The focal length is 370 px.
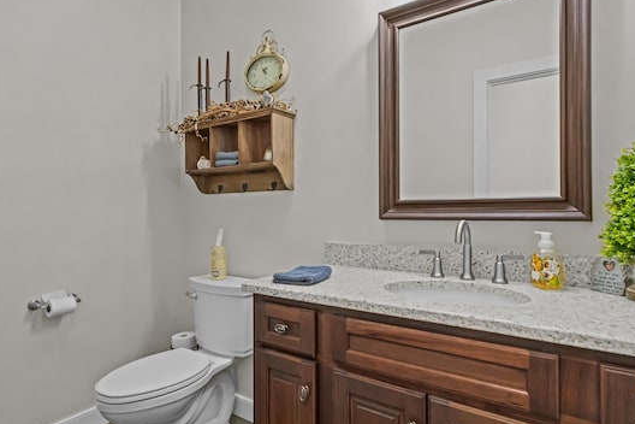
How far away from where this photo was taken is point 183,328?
2.38 metres

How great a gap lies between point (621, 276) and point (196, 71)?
2.34 meters

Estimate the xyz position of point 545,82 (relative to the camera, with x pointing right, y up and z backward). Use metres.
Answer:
(0.76, 0.43, -1.25)

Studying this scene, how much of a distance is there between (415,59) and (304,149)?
64 cm

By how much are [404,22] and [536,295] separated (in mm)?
1147

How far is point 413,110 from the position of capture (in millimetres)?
1526

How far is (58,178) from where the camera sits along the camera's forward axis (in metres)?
1.87

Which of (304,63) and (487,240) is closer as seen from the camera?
(487,240)

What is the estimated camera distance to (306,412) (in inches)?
45.7

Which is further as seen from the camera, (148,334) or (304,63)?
(148,334)

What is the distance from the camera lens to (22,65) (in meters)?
1.77

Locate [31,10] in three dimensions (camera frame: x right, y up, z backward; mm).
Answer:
(-1361, 958, -1810)

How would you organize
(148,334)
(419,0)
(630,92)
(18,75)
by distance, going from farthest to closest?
(148,334) → (18,75) → (419,0) → (630,92)

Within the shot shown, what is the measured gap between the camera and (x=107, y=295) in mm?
2046

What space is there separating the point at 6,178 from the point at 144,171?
25.8 inches

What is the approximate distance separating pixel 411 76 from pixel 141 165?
161 cm

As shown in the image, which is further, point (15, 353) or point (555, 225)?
point (15, 353)

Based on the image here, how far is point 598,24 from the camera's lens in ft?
3.81

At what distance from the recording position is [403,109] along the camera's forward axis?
60.8 inches

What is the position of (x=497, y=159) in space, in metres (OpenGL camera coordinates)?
(0.65, 0.19, -1.35)

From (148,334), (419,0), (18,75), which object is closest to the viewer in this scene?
(419,0)

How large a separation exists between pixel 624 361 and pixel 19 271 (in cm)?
224

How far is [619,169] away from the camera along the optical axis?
101cm
